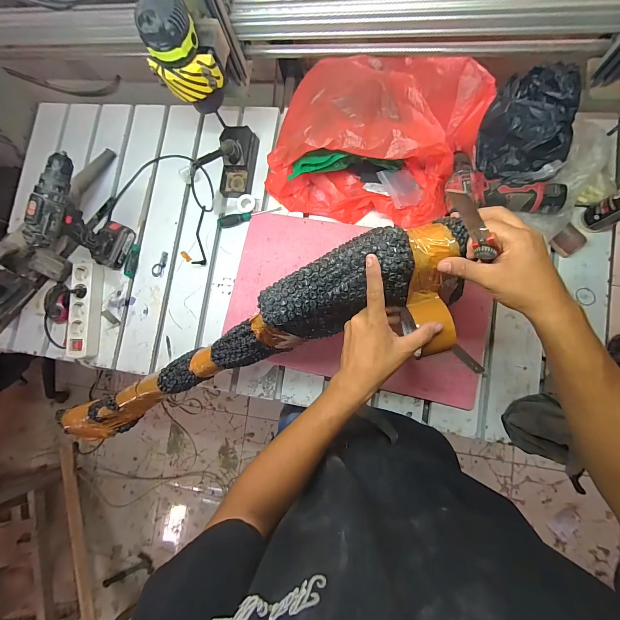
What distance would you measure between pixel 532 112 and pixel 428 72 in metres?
0.195

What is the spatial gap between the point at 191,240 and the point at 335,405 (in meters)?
0.554

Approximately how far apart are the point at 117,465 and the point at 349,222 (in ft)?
5.489

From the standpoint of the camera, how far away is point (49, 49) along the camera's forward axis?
32.56 inches

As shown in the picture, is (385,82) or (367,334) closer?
(367,334)

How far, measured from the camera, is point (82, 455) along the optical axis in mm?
1497

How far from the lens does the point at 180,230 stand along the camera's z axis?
73.0 cm

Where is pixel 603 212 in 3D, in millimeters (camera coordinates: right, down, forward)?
(524, -174, 529)

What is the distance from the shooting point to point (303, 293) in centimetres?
38.3

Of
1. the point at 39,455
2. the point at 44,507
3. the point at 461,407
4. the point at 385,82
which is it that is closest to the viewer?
the point at 385,82

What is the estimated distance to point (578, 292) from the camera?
0.585m

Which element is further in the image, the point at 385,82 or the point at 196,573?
the point at 385,82

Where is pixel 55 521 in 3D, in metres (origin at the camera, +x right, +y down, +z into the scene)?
(-1.250, 1.040, 1.455)

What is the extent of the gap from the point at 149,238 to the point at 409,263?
0.661m

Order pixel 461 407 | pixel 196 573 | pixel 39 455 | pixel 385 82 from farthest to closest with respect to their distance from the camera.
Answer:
pixel 39 455
pixel 461 407
pixel 385 82
pixel 196 573

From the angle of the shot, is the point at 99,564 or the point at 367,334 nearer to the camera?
the point at 367,334

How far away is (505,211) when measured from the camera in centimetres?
34.1

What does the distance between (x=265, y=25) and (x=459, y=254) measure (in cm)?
55.3

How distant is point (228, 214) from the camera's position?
708mm

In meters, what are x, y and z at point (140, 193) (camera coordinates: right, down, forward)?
(-0.437, -0.301, 0.765)

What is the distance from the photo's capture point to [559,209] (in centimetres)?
55.3

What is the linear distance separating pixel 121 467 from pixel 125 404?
4.197ft

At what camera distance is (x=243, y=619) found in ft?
0.698
